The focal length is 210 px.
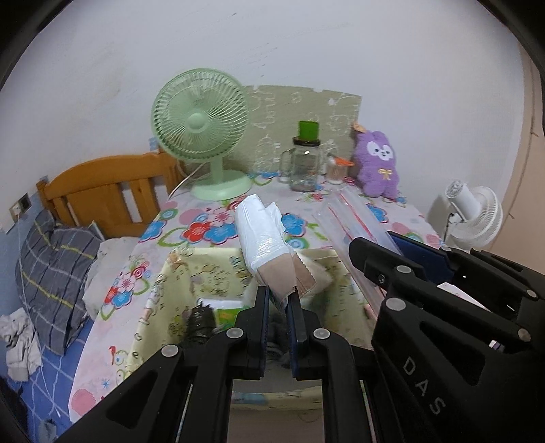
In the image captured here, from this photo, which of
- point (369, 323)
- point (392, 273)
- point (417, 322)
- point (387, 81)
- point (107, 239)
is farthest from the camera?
point (107, 239)

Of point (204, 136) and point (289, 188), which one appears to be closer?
point (204, 136)

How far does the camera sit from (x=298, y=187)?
21.54 inches

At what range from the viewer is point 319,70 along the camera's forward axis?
0.454m

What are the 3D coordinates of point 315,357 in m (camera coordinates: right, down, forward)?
(0.015, 0.045, 0.069)

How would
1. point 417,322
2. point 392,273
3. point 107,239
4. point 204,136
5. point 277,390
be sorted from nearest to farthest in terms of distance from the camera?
point 417,322 < point 392,273 < point 277,390 < point 204,136 < point 107,239

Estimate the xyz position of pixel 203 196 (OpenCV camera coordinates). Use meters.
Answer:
(-0.184, -0.110, 0.517)

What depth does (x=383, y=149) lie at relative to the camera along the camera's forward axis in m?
0.525

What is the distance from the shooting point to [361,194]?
559mm

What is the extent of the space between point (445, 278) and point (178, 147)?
0.474 m

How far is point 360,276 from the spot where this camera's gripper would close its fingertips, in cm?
5.9

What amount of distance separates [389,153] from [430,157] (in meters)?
0.275

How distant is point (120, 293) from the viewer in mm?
276

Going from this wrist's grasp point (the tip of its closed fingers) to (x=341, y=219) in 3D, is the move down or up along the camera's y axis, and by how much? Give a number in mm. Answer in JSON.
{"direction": "up", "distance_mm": 48}

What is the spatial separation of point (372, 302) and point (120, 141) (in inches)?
32.91

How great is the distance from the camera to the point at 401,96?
479 mm

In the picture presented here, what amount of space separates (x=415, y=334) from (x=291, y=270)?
86 millimetres

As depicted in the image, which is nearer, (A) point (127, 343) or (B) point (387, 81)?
(A) point (127, 343)

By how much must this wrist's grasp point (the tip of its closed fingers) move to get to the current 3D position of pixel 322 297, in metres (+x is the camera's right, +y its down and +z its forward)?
(0.054, 0.032, 0.097)

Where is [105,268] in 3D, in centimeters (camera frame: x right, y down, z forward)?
(-44.8, 7.9, 41.6)

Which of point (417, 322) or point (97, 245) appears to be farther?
point (97, 245)

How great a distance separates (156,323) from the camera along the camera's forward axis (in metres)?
0.163

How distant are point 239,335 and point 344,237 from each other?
97 millimetres

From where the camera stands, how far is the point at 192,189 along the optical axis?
1.790 feet

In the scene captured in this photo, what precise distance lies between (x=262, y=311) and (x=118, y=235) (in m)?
0.954

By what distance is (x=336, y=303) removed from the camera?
0.207 m

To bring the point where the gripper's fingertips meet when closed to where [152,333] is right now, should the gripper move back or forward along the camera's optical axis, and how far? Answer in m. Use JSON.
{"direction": "forward", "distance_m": 0.023}
